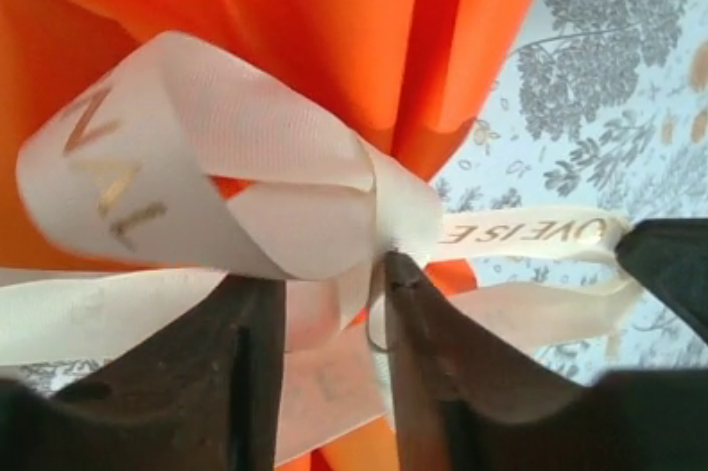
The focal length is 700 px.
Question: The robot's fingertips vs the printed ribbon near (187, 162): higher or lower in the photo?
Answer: lower

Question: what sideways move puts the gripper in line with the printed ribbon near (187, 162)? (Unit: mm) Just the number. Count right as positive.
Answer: -26

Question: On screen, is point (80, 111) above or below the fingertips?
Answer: above

